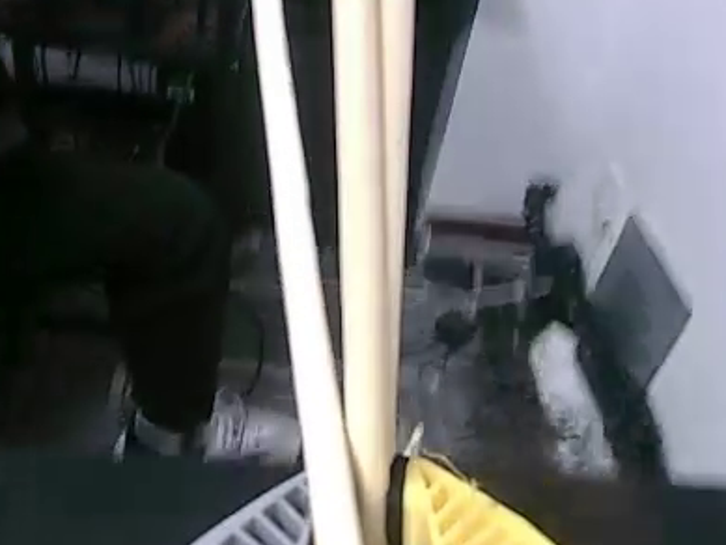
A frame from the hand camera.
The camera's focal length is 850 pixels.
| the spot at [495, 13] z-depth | 64.3 in. |
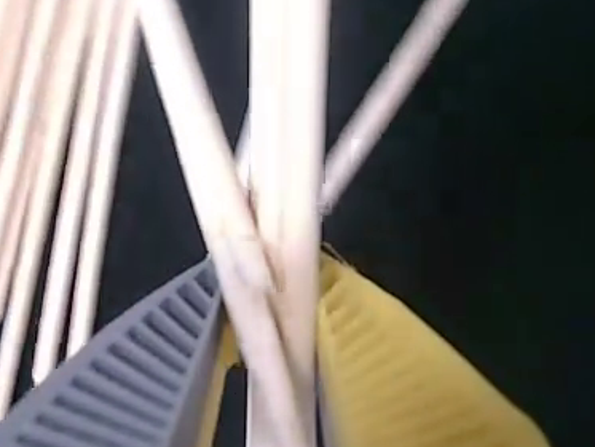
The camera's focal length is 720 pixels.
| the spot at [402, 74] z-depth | 7.9 in. |
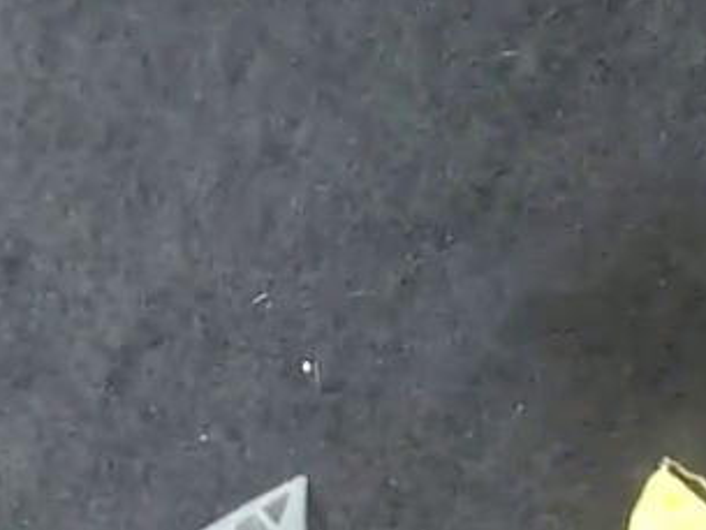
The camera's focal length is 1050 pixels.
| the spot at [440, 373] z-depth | 7.8 in. |
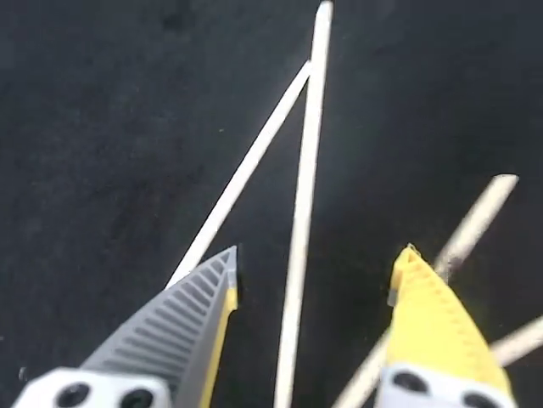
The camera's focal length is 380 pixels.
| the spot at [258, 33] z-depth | 6.5 in. |
